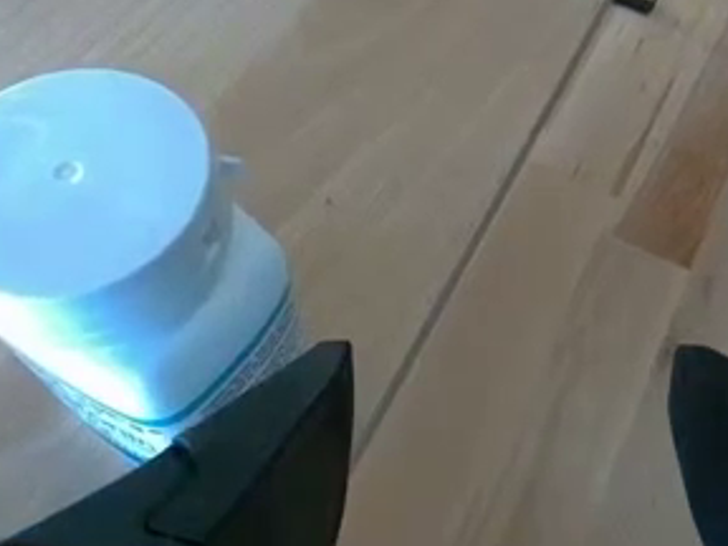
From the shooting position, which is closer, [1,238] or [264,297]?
[1,238]

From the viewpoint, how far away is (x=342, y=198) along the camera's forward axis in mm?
213

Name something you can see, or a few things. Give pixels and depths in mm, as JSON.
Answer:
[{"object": "white bottle", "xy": [94, 261], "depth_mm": 110}]

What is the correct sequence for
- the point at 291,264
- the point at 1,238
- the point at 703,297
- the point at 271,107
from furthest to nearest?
the point at 703,297 → the point at 271,107 → the point at 291,264 → the point at 1,238

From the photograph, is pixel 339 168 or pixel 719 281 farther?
pixel 719 281

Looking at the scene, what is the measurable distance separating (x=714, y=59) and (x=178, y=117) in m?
0.390

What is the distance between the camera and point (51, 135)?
0.393ft

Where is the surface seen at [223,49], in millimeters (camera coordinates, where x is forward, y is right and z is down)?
(240, -40, -65)

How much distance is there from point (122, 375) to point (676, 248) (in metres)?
0.309

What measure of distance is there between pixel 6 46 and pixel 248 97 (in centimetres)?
7.3

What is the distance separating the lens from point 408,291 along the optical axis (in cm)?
20.0

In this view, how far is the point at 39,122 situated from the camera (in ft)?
0.397

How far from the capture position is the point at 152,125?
0.120 metres

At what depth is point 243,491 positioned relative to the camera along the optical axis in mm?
68

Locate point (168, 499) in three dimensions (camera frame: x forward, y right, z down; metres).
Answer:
(0.067, -0.015, 0.018)

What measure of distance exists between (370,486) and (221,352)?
21.2 cm

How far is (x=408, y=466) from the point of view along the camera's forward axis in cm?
33.0

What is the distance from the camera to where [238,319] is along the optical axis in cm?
13.0
